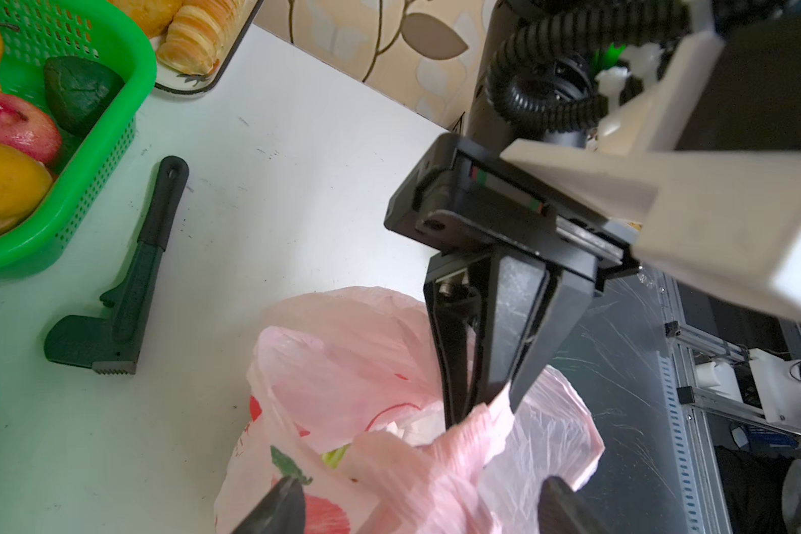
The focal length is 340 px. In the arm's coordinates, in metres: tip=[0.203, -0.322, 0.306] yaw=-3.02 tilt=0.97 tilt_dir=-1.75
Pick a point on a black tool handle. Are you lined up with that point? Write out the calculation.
Black tool handle: pixel (173, 171)
Going straight down, the gripper lands at: (301, 484)
Error right in the image ~ -0.181 m
Error up in the image ~ 0.291 m
Image right, in the arm's axes = (cos(yaw), sin(yaw)) = (cos(-3.02), sin(-3.02)) = (-0.993, -0.121)
Image up, in the arm's axes = (-sin(yaw), cos(yaw)) = (0.121, -0.993)
Move = error right * image right + error up * image up = -0.181 * (-0.993, -0.121) + 0.291 * (0.121, -0.993) = (0.215, -0.267) m
New position = tip + move = (0.203, -0.322) + (0.215, -0.267) = (0.418, -0.589) m
Length of the move = sqrt(0.215**2 + (-0.267)**2) = 0.343 m
Lined up (within 0.02 m)? 0.343 >= 0.02, so no
